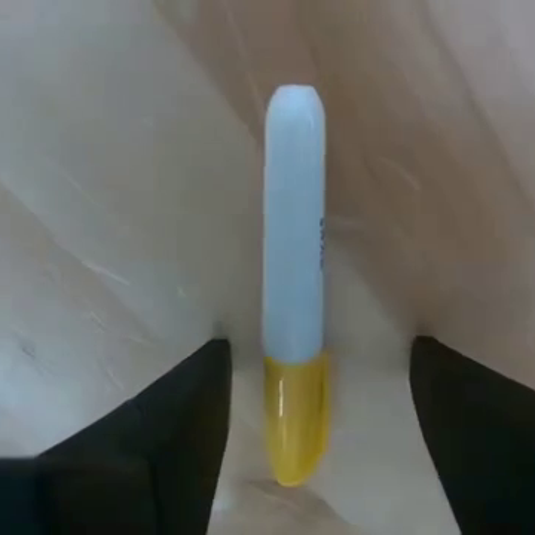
From the wrist camera view, how far is the yellow-capped marker at <293, 242> from the fingertips? 3.4 cm
